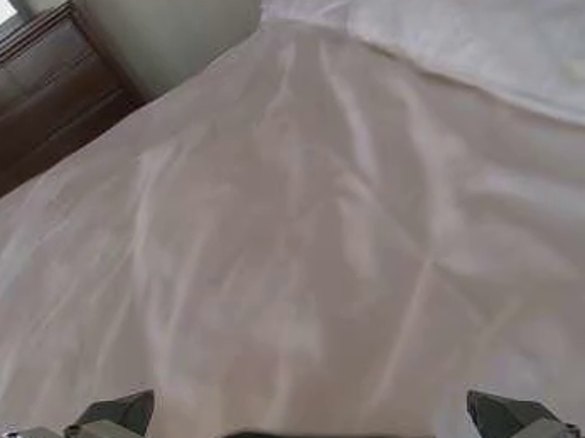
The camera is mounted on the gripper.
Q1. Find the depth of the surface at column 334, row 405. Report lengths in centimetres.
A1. 40.2 centimetres

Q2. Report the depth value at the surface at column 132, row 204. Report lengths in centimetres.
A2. 92.1 centimetres

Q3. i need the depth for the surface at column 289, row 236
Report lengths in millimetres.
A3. 600 millimetres

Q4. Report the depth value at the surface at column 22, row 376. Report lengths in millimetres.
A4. 665 millimetres

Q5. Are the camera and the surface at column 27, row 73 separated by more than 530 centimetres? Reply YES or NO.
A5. NO

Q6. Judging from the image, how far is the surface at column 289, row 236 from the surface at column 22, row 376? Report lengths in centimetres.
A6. 31.7 centimetres

